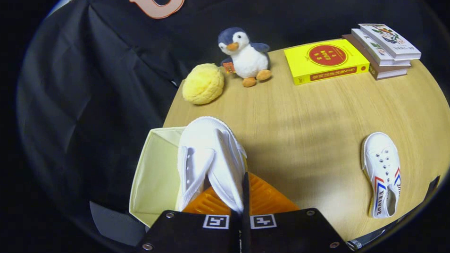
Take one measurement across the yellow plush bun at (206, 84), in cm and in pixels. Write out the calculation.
Physical size ≈ 14.3 cm
Edge pixels: (183, 84), (223, 84)
Apparent size = 223 - 183 = 40 px
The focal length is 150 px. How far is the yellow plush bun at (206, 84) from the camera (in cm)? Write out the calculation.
Distance from the camera = focal length · physical size / apparent size = 150 · 14.3 / 40 = 53.6 cm
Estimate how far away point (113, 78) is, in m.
0.706
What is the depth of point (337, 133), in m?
0.315
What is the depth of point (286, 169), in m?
0.318
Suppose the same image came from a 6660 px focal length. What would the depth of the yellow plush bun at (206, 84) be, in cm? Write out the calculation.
Distance from the camera = focal length · physical size / apparent size = 6660 · 14.3 / 40 = 2380.9 cm
